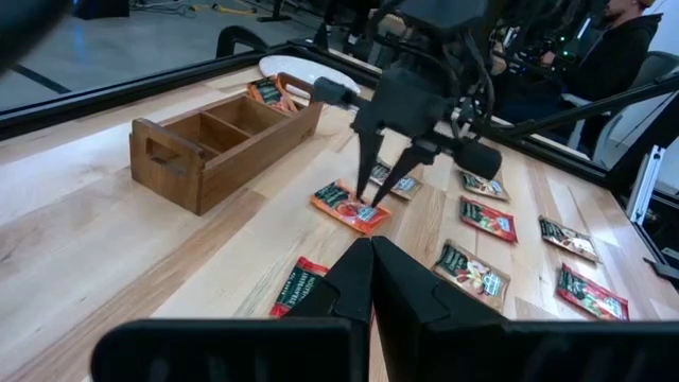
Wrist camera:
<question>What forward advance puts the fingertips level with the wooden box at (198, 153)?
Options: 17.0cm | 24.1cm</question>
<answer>17.0cm</answer>
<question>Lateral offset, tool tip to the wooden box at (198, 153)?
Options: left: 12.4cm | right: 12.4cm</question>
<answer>left: 12.4cm</answer>
